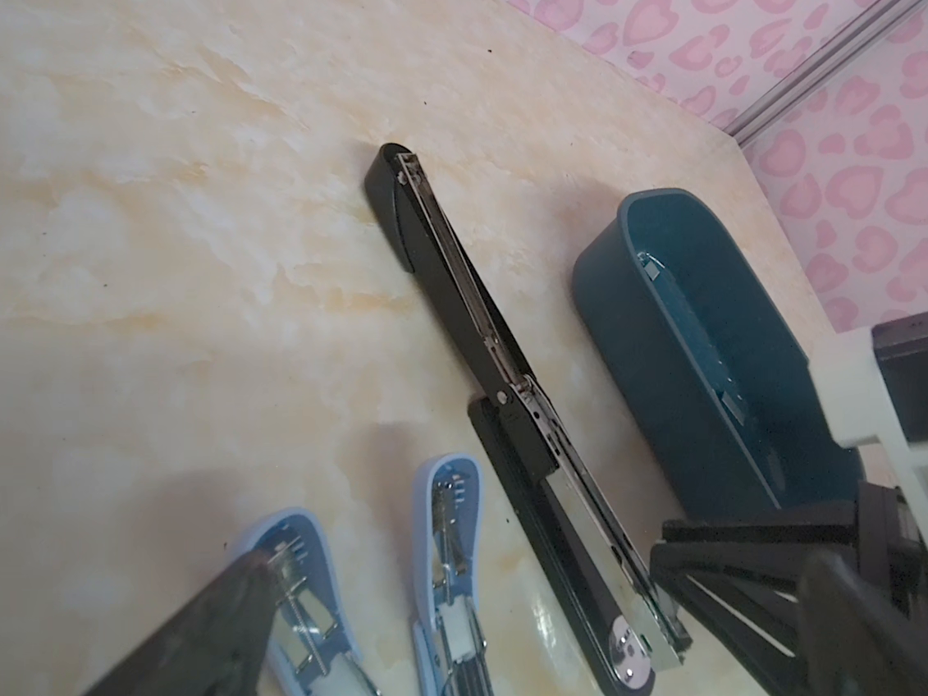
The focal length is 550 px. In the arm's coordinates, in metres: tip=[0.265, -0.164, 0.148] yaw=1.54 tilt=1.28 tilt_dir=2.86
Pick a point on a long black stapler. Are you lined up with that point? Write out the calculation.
Long black stapler: pixel (619, 612)
Where the gripper would land if it went straight down: (245, 686)
Gap right in the image ≈ 0.153 m
Gap up in the image ≈ 0.034 m
Image right, in the arm's axes = (cos(yaw), sin(yaw)) = (cos(1.54), sin(1.54)) = (0.031, 1.000)
Image up, in the arm's axes = (-sin(yaw), cos(yaw)) = (-1.000, 0.031)
Move = gap right × image right + gap up × image up = 0.153 × (0.031, 1.000) + 0.034 × (-1.000, 0.031) = (-0.029, 0.154) m
New position = tip + move = (0.265, -0.164) + (-0.029, 0.154) = (0.236, -0.010) m
Distance to move = √((-0.029)² + 0.154²) = 0.157 m
Lined up (within 0.02 m)? 0.157 ≥ 0.02, so no
